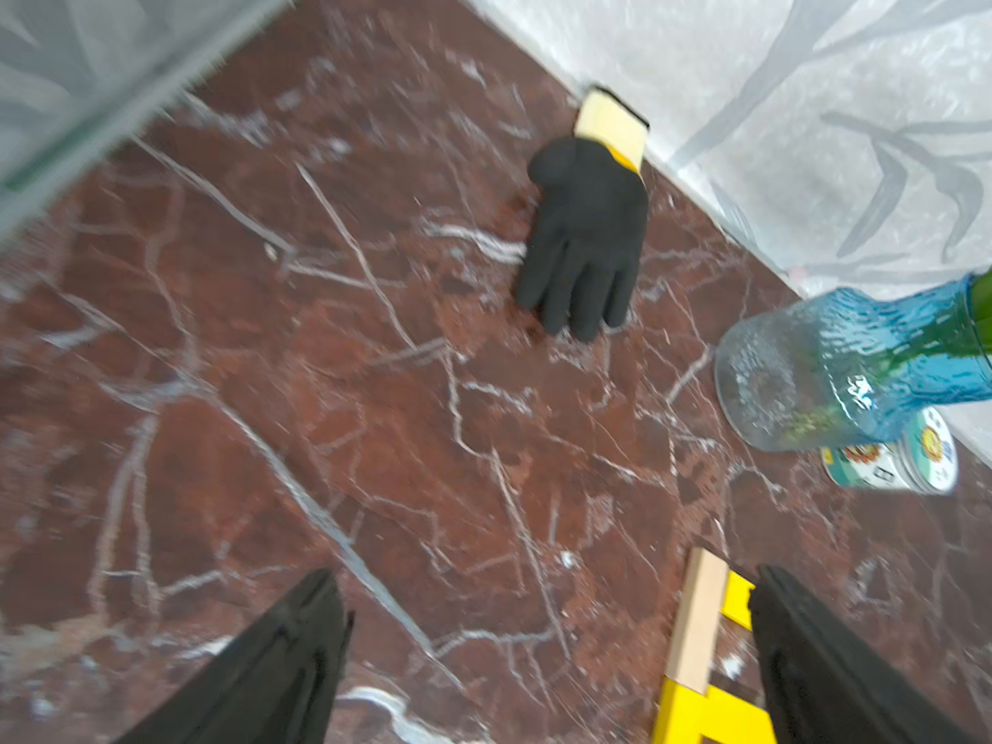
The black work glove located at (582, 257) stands 50 mm high.
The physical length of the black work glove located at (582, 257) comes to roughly 168 mm.
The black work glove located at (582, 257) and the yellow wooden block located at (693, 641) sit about 289 mm from each other.
